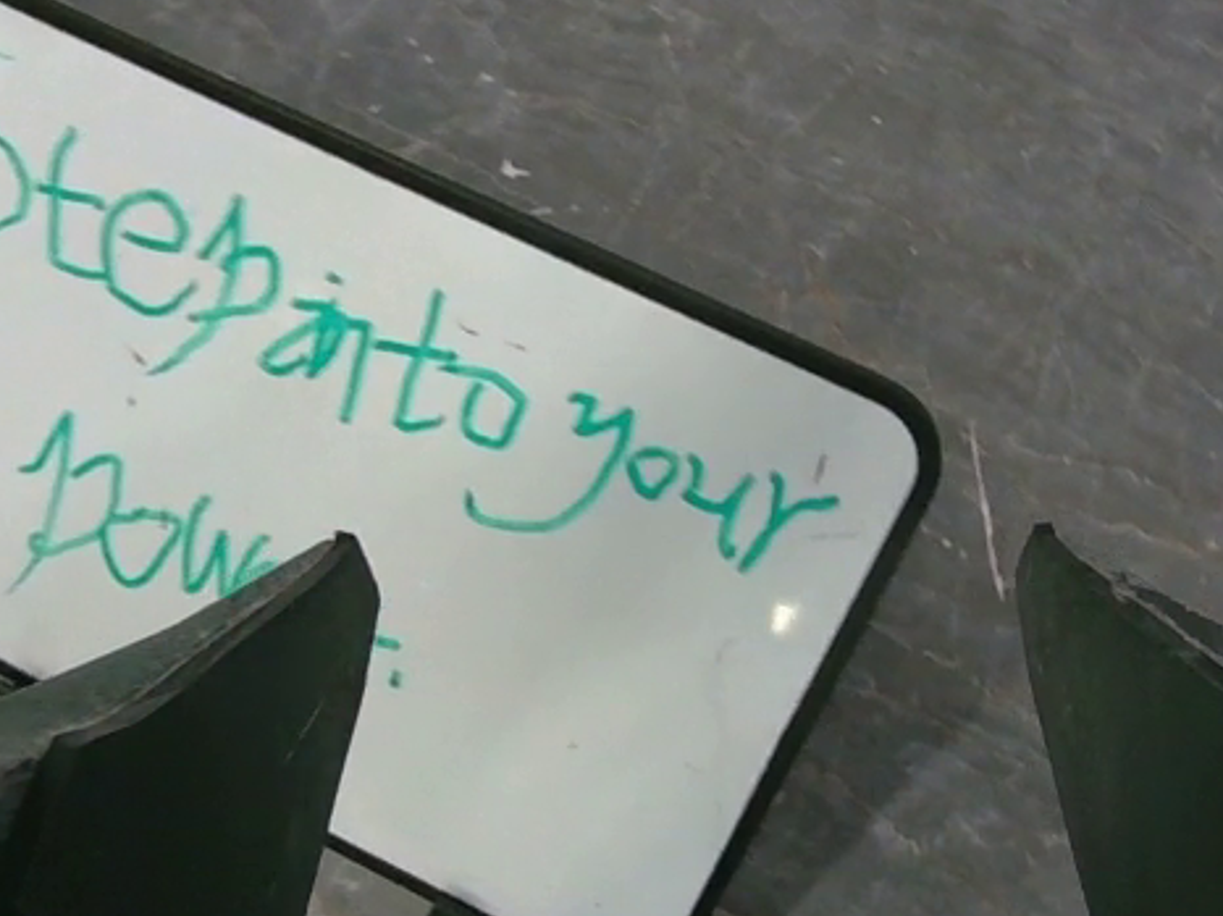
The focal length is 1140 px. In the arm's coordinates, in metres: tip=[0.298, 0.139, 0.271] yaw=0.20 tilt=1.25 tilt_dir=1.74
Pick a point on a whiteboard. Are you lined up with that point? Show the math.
Whiteboard: pixel (229, 350)
Where the gripper would land if it went straight down: (647, 718)
Gap right in the image ≈ -0.115 m
Gap up in the image ≈ 0.092 m
Image right, in the arm's axes = (cos(yaw), sin(yaw)) = (cos(0.20), sin(0.20)) = (0.980, 0.199)
Image up, in the arm's axes = (-sin(yaw), cos(yaw)) = (-0.199, 0.980)
Move = gap right × image right + gap up × image up = -0.115 × (0.980, 0.199) + 0.092 × (-0.199, 0.980) = (-0.131, 0.067) m
Target = tip + move = (0.298, 0.139) + (-0.131, 0.067) = (0.167, 0.206) m
Length of the move = √((-0.131)² + 0.067²) = 0.147 m
Lined up (within 0.02 m)? 0.147 ≥ 0.02, so no
